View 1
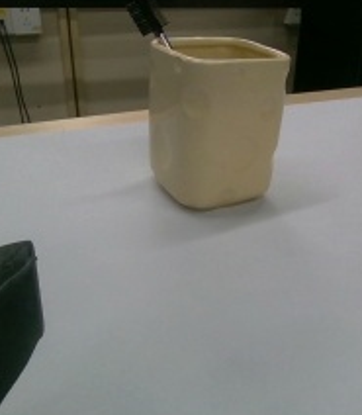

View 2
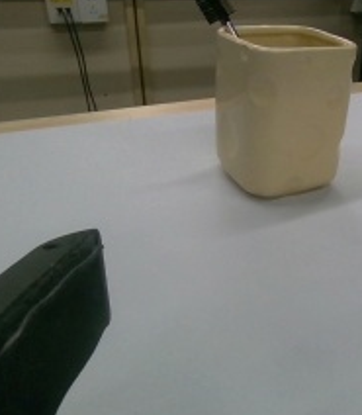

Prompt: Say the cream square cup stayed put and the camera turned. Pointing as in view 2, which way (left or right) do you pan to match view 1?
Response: right

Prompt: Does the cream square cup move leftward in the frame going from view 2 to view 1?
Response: yes

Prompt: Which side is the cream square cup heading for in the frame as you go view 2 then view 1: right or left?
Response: left

